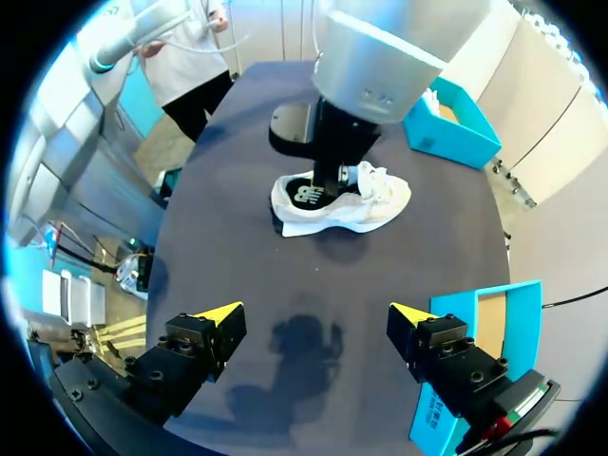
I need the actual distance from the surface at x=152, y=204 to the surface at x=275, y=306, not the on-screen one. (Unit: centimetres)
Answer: 68.8 cm
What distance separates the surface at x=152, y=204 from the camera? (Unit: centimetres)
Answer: 60.4 cm
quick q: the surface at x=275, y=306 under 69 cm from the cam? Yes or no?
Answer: yes
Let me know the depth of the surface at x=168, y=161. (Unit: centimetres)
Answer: 140.5 cm
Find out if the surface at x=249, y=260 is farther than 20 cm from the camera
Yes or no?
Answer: yes
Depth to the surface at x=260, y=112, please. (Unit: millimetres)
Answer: 532 mm
